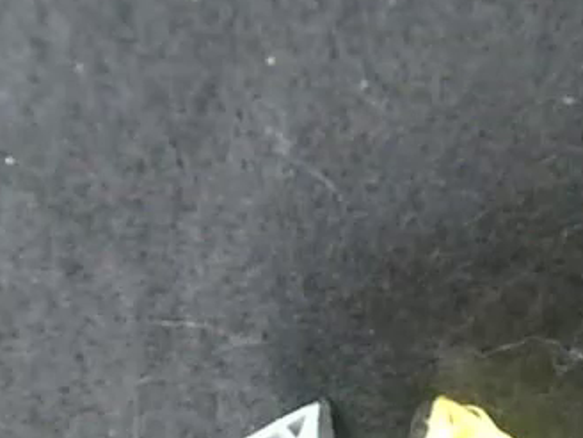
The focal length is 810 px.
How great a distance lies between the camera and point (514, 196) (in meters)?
0.117

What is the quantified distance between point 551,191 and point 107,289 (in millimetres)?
72

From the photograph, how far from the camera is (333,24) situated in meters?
0.111

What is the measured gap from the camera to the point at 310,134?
11.8 centimetres

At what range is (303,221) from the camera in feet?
0.406

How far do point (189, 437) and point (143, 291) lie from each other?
0.097ft

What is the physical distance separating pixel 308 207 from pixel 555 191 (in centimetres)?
3.7

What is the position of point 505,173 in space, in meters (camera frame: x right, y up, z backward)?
(0.031, 0.007, -0.116)

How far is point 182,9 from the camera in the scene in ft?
0.373

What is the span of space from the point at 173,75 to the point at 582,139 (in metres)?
0.059

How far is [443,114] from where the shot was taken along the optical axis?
0.114 m

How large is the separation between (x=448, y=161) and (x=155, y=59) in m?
0.044

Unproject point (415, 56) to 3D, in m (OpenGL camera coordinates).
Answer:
(0.017, 0.022, -0.111)

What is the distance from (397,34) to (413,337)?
1.90 inches

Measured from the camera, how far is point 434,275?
0.124 m

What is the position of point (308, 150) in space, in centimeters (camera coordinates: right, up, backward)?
(0.3, 1.0, -11.9)

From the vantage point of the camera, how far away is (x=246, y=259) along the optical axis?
0.128m

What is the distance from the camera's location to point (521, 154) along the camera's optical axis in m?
0.114
